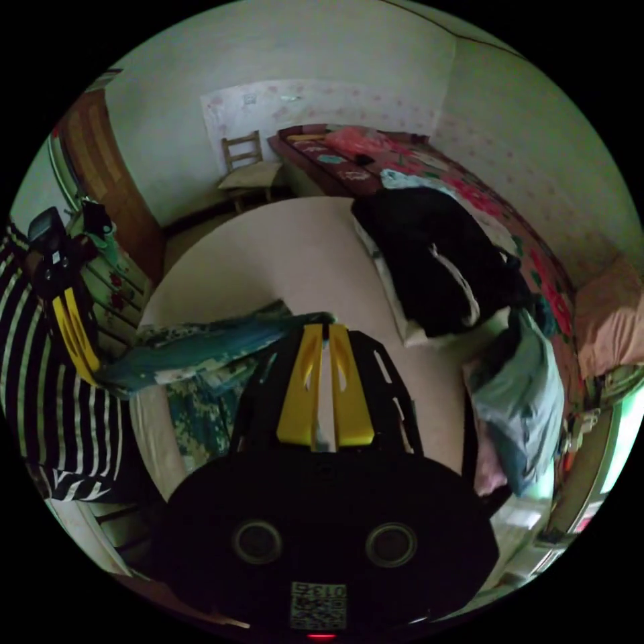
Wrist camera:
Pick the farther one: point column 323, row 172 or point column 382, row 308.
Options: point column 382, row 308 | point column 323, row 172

point column 323, row 172

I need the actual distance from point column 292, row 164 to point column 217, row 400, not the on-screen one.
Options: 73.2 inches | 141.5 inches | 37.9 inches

73.2 inches

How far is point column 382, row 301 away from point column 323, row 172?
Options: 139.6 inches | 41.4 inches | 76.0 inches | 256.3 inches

41.4 inches

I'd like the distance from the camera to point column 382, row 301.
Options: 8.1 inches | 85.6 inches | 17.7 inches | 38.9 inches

17.7 inches

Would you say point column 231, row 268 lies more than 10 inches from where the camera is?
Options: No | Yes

Yes

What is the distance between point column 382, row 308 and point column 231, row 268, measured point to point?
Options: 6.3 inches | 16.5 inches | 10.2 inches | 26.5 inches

16.5 inches

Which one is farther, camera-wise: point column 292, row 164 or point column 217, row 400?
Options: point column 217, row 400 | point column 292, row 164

point column 292, row 164

